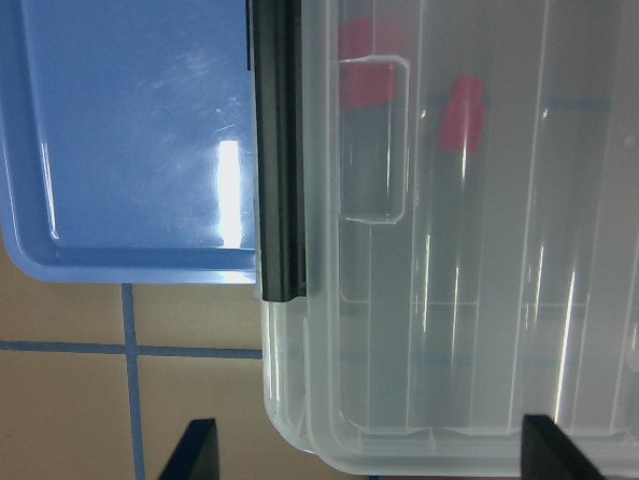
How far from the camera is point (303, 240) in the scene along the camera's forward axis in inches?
10.63

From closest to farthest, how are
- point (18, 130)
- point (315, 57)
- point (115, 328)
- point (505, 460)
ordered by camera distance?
point (315, 57) < point (505, 460) < point (18, 130) < point (115, 328)

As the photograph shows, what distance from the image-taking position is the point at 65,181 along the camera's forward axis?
0.441m

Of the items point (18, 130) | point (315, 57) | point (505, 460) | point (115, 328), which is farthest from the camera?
point (115, 328)

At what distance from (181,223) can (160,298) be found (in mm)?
76

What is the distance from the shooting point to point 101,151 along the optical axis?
1.425ft

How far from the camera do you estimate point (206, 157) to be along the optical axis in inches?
17.05

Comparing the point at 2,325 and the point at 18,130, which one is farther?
the point at 2,325

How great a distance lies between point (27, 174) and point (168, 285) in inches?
5.90

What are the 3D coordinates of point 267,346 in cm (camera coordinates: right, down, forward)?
(-3.0, 6.2, 28.9)

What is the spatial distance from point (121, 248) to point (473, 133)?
12.85 inches

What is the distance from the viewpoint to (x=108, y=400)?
1.624ft

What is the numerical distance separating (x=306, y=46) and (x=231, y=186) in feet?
0.679

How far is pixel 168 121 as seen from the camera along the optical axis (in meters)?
0.427

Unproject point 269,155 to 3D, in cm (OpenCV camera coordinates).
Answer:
(-2.6, -4.3, 25.7)

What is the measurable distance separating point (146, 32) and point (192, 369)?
30.3cm

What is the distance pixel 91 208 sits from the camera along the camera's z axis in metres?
0.446

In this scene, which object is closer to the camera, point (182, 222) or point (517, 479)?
point (182, 222)

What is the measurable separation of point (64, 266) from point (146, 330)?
0.308 feet

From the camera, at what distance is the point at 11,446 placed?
1.679 ft

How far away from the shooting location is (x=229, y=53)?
1.353 ft

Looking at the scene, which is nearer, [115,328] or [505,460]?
[505,460]

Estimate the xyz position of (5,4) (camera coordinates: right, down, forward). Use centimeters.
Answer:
(-24.7, -18.5, 39.8)
